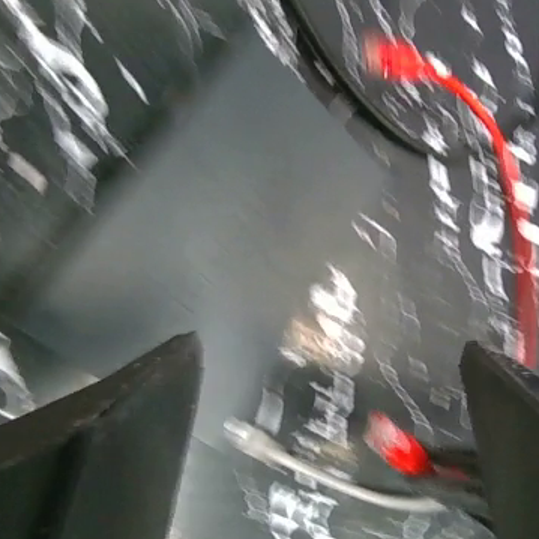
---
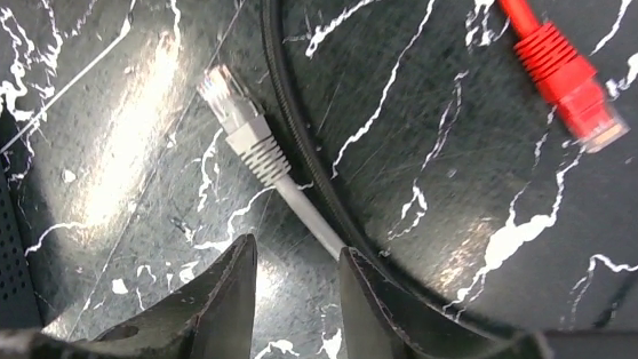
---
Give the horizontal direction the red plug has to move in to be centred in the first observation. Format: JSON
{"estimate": "left"}
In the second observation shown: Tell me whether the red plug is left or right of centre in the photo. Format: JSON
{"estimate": "right"}
